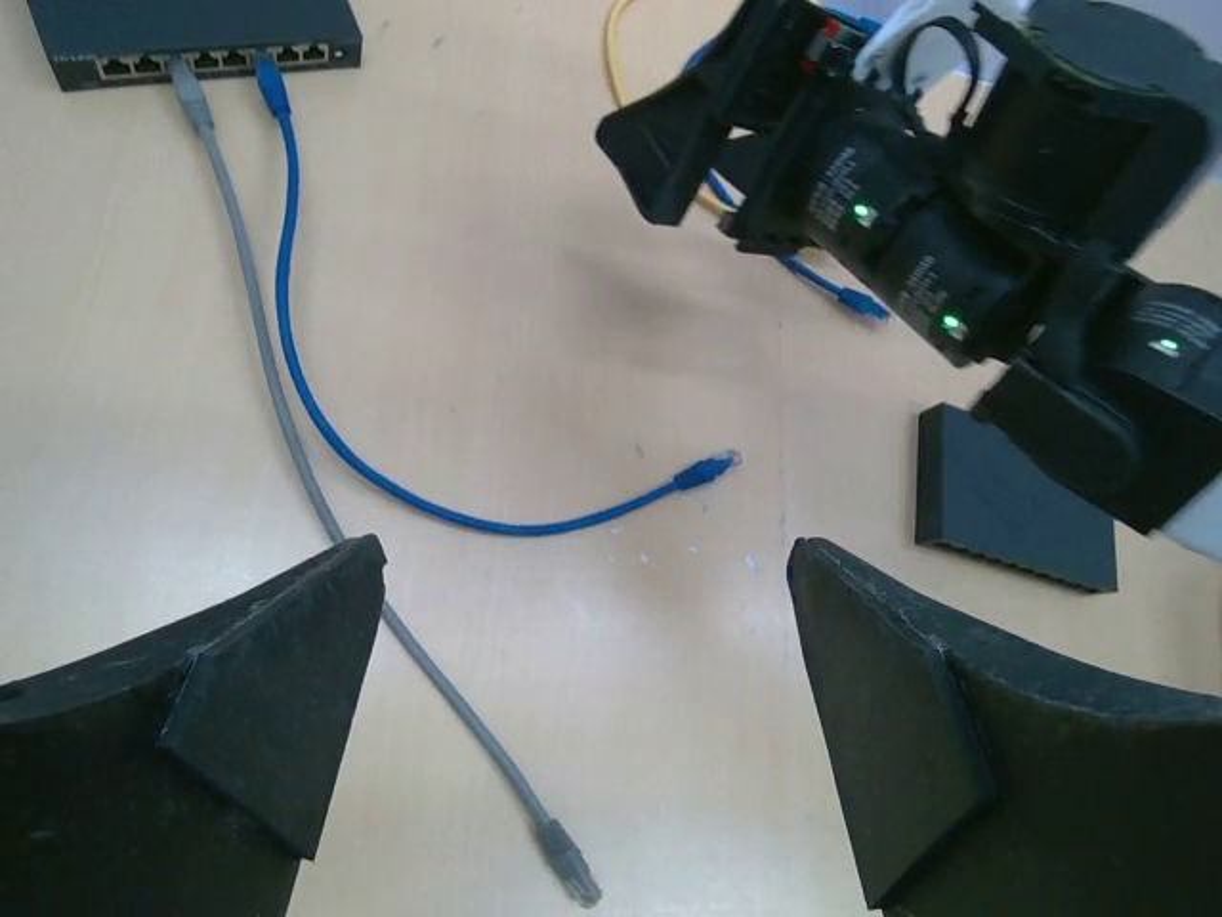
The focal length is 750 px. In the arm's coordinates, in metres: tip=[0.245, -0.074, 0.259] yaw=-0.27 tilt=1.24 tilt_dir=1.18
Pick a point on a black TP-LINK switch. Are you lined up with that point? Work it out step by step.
Black TP-LINK switch: pixel (100, 42)
Where the gripper would land, going straight down: (434, 656)
Offset right in the image ≈ -0.192 m
Offset up in the image ≈ 0.291 m
Image right, in the arm's axes = (cos(yaw), sin(yaw)) = (cos(-0.27), sin(-0.27)) = (0.964, -0.267)
Image up, in the arm's axes = (-sin(yaw), cos(yaw)) = (0.267, 0.964)
Move = offset right × image right + offset up × image up = -0.192 × (0.964, -0.267) + 0.291 × (0.267, 0.964) = (-0.107, 0.332) m
New position = tip + move = (0.245, -0.074) + (-0.107, 0.332) = (0.138, 0.258) m
Length of the move = √((-0.107)² + 0.332²) = 0.349 m
Lined up (within 0.02 m)? 0.349 ≥ 0.02, so no
